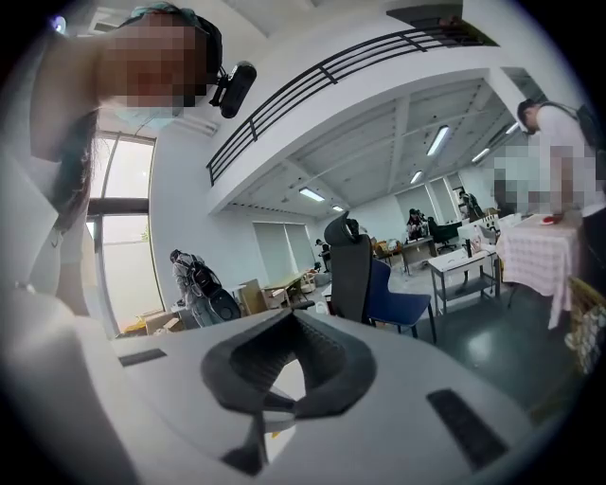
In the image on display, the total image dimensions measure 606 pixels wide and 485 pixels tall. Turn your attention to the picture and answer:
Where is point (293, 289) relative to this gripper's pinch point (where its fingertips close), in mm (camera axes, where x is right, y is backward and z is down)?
(-138, -3213, 1080)

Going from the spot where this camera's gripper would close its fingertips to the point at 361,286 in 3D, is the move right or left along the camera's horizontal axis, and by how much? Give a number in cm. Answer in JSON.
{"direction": "right", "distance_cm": 27.9}

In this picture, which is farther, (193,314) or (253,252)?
(253,252)

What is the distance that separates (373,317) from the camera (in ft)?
2.743

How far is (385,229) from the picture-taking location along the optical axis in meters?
4.187

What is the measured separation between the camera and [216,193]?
2.405 meters

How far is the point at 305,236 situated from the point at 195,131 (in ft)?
15.177

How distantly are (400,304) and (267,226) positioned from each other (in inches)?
142.77

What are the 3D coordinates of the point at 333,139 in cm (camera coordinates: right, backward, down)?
(54.9, -195.9, -162.2)

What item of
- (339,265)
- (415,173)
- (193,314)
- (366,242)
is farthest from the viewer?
(415,173)

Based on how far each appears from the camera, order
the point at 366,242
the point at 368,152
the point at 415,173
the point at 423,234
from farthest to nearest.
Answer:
the point at 415,173, the point at 423,234, the point at 368,152, the point at 366,242

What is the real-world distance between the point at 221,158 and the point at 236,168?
887 mm

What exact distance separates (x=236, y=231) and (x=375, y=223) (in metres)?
4.127

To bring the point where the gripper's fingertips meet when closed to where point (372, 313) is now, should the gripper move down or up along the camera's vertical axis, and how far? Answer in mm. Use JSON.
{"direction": "down", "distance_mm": 449}

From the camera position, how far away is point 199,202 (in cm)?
248.1

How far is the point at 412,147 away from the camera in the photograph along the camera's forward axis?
2.346 m

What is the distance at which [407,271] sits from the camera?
9.158 feet

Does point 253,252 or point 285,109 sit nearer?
point 285,109

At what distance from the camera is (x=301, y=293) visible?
344.8 centimetres

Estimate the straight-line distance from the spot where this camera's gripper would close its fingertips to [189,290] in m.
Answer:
1.812

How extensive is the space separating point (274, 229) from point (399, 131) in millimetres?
3726

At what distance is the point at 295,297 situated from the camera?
3300mm

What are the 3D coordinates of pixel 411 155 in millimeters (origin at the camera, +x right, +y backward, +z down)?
(2786, -2697, -2139)

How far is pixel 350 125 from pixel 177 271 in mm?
2974

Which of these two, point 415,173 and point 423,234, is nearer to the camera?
point 423,234

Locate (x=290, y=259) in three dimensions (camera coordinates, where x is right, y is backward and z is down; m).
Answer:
(-0.275, -4.383, 0.529)

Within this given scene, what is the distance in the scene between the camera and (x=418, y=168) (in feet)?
11.067
